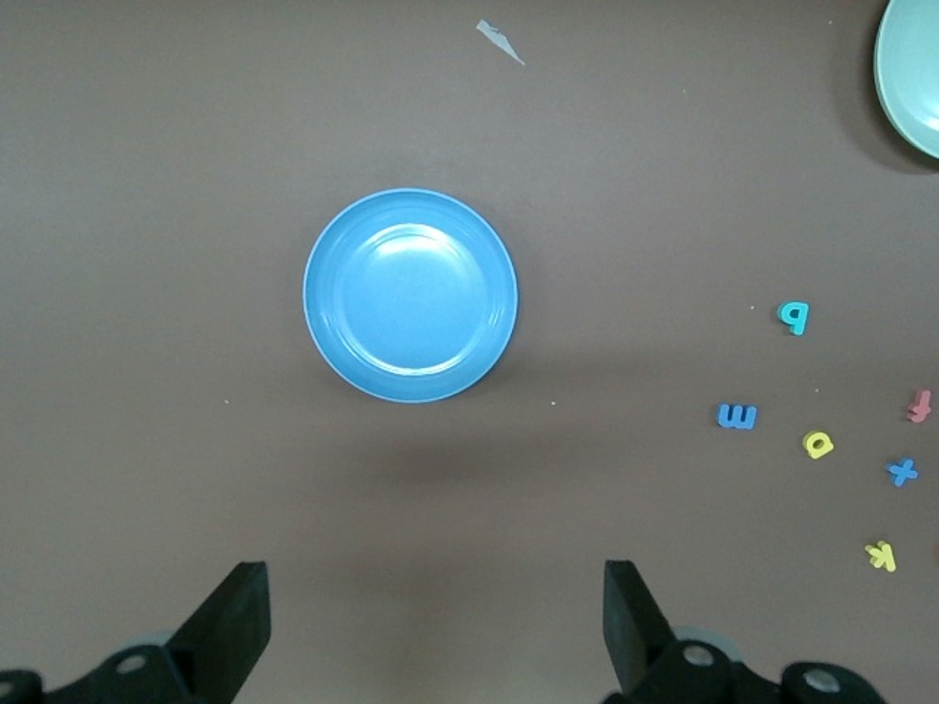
Q1. The round mid-blue plate at pixel (408, 282) sideways from the fingers: how far in mm? Tell me briefly.
A1. Looks like 52 millimeters left.

Q2. By how much should the gripper move forward to bring its tips level with the round mid-blue plate at pixel (408, 282) in mm? Tell me briefly.
A2. The round mid-blue plate at pixel (408, 282): 386 millimeters.

Q3. Per the end effector's camera, does it need to go up or down to point at the round mid-blue plate at pixel (408, 282)? Answer in a sentence.
A3. Move up in the image.

